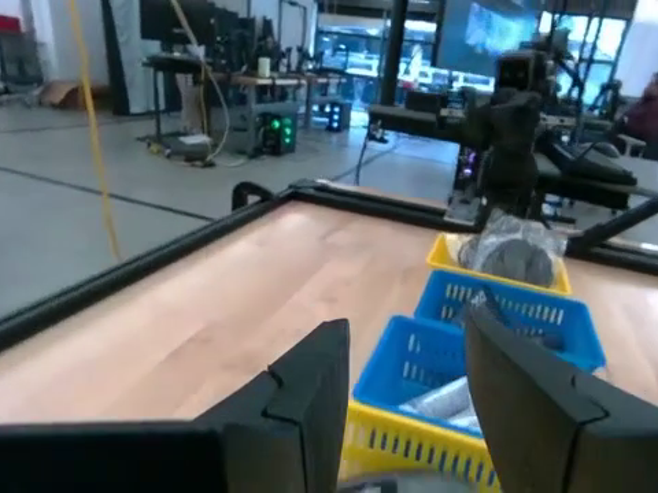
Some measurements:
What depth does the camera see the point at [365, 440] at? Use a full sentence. The depth of the point at [365, 440] is 26.4 centimetres.
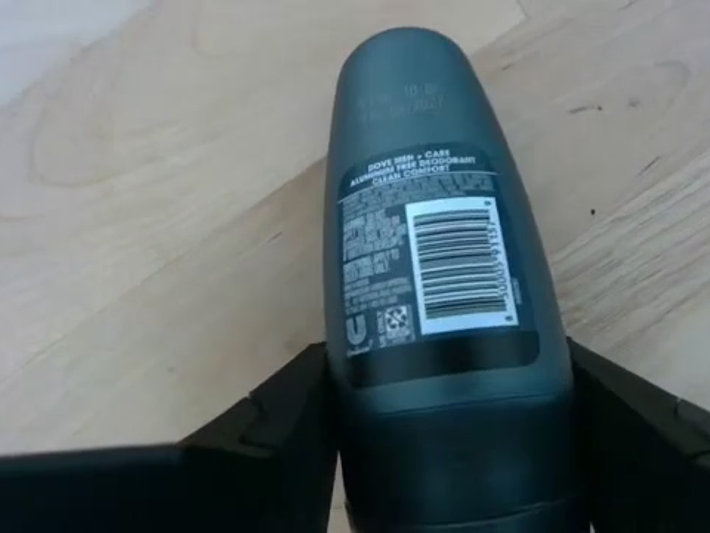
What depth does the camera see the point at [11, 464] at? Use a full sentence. The depth of the point at [11, 464] is 3.9 centimetres.
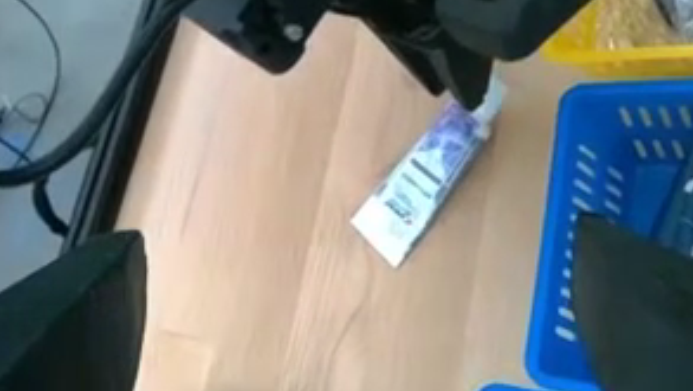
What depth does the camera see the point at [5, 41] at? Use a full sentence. The depth of the point at [5, 41] is 240.6 centimetres.
